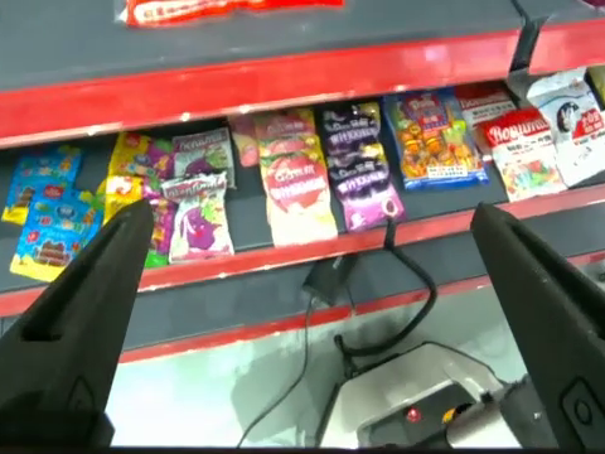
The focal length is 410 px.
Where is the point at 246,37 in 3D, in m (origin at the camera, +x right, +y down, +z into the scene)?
(-0.045, -0.152, 0.331)

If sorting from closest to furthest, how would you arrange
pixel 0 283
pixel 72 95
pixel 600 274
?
1. pixel 72 95
2. pixel 0 283
3. pixel 600 274

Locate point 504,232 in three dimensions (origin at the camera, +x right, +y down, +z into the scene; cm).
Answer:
(5.4, 0.2, 11.4)

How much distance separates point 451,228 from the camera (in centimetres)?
77.6

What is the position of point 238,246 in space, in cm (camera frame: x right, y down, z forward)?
(-11.0, 3.5, 70.1)

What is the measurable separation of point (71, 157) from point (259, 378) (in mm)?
713

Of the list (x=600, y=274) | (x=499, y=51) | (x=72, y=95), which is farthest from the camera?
(x=600, y=274)

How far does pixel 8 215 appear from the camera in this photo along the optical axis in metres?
0.668

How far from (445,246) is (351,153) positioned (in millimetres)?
546

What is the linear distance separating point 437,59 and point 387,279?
2.719 ft

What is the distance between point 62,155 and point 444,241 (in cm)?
96.5

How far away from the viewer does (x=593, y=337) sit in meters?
0.082

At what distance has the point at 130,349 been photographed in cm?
98.8

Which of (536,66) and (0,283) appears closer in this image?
(536,66)

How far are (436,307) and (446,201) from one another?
1.724 feet

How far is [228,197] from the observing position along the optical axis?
74.0 centimetres

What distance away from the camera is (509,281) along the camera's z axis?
0.360 ft

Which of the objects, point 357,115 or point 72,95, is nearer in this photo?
point 72,95

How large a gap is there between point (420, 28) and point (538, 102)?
0.605 m

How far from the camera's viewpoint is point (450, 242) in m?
1.184

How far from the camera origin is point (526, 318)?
103 mm

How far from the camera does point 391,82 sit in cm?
36.1

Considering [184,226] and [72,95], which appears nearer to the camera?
[72,95]
